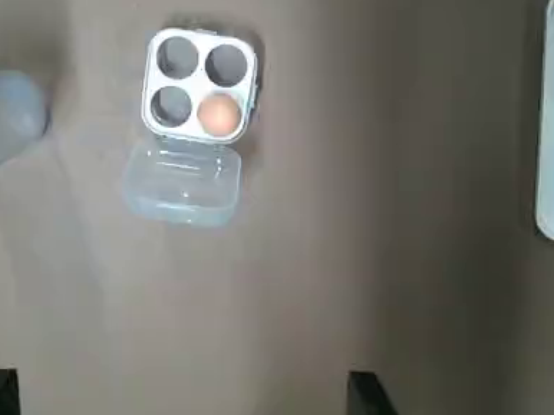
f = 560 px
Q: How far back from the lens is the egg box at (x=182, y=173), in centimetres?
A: 52.8
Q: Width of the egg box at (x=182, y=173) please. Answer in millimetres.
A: 101
